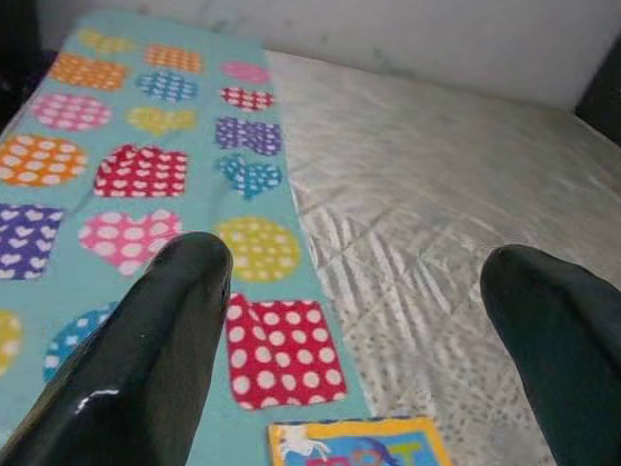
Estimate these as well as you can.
Prompt: Please report the distance between the lens and the surface at (520, 211).
Response: Approx. 0.956 metres

Prompt: Depth-wise, which is further back, the surface at (497, 199) or the surface at (602, 388)?
Response: The surface at (497, 199)

Prompt: camera distance: the surface at (599, 291) less than the surface at (99, 207)?
Response: Yes

Prompt: Who's farther from the camera here, the surface at (218, 88) or the surface at (304, 162)?
Response: The surface at (218, 88)

Prompt: What's the straight distance from the surface at (99, 207) over to the surface at (599, 291)?
Response: Approx. 0.664 metres

